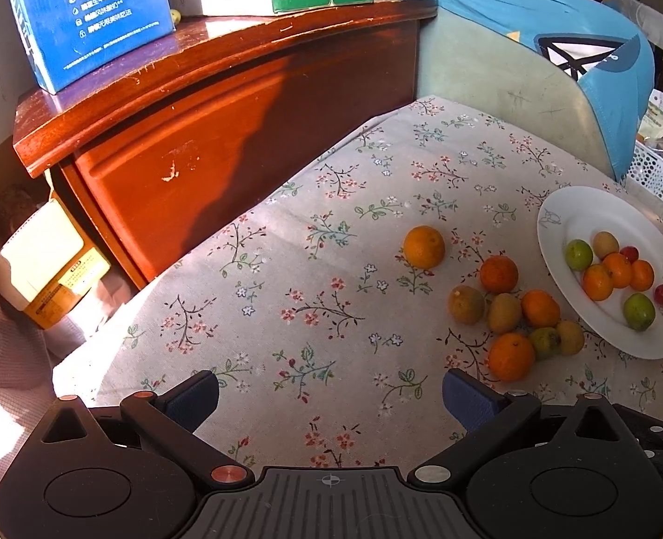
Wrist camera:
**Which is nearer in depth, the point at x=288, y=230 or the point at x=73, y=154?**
The point at x=73, y=154.

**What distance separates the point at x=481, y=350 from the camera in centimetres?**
22.9 centimeters.

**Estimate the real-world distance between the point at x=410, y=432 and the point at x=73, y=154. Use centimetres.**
29.8 centimeters.

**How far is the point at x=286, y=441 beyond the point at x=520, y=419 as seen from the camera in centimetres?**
12.2 centimeters.

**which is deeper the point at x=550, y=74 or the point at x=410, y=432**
The point at x=550, y=74.

